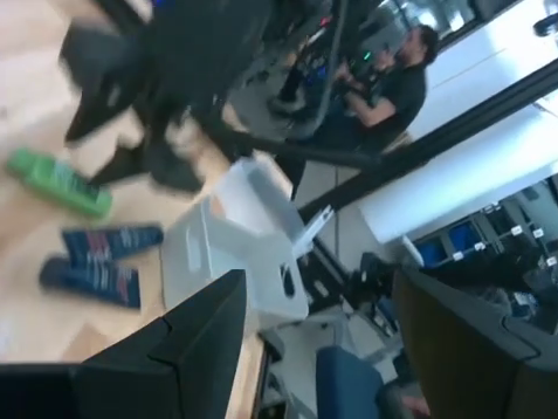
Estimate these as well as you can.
Question: Could you tell me whether the green Pert bottle at (45, 173) would fit into a gap 1.9 centimeters wide?
Answer: No

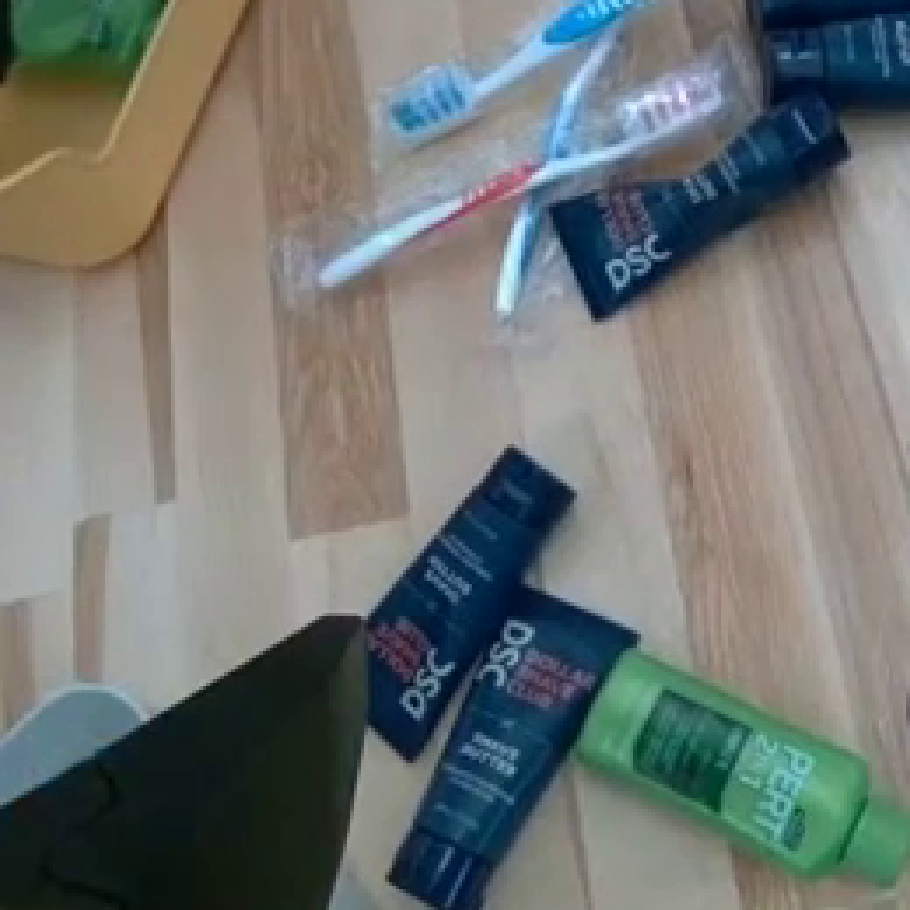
Question: Could you tell me whether the green bottle at (747, 771) would fit into a gap 9 centimeters wide?
Answer: Yes

